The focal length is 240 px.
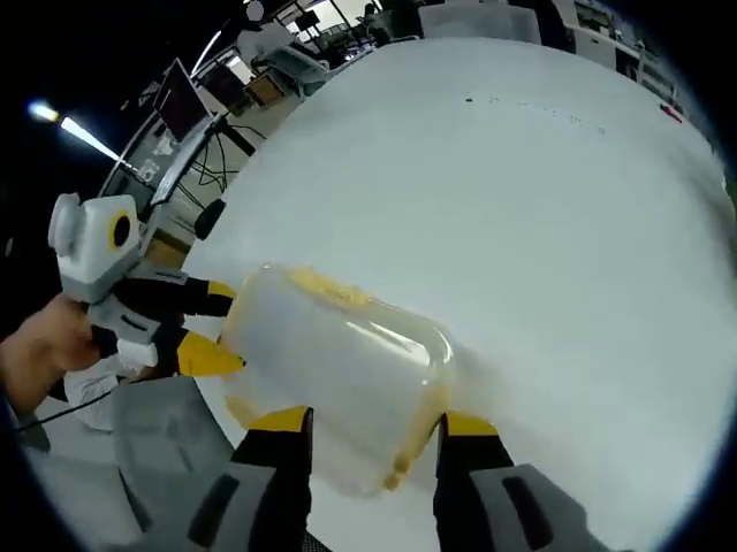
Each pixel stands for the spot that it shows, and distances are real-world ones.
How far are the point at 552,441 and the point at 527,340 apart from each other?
82 millimetres

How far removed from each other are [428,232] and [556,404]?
18.3cm

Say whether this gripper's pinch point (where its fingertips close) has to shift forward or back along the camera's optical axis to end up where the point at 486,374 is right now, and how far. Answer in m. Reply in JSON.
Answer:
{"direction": "forward", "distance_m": 0.029}

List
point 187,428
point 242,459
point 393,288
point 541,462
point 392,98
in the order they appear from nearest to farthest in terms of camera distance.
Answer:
1. point 242,459
2. point 541,462
3. point 393,288
4. point 187,428
5. point 392,98

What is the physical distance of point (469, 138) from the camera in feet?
0.767

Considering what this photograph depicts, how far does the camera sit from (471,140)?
0.758 feet

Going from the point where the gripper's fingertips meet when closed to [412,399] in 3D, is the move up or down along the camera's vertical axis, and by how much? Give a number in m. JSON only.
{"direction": "down", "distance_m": 0.021}

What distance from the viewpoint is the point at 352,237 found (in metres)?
0.251

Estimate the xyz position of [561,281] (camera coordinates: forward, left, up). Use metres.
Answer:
(0.150, -0.153, 0.010)

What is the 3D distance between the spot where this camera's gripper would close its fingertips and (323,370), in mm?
85

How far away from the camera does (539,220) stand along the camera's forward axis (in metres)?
0.172

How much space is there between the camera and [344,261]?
9.64 inches

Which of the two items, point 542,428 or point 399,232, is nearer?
point 542,428

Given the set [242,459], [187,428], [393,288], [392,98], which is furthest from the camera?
[392,98]

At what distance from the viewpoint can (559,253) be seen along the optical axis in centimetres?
15.6

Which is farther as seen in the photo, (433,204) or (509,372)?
(433,204)

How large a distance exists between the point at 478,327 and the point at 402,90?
445 millimetres

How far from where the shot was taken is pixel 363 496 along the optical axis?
157mm

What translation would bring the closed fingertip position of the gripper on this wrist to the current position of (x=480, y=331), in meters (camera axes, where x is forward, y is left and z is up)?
(0.041, -0.072, 0.027)

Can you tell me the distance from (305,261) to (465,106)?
32.2cm

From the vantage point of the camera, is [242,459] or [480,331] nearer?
[242,459]

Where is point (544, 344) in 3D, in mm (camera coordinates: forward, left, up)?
(143, -129, -37)

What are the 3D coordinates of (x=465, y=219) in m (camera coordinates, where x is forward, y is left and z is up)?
(0.204, -0.088, 0.069)

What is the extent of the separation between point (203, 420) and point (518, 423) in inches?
15.70

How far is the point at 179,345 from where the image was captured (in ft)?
0.391

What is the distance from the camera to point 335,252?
25.4 cm

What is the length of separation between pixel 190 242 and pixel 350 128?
193.3 cm
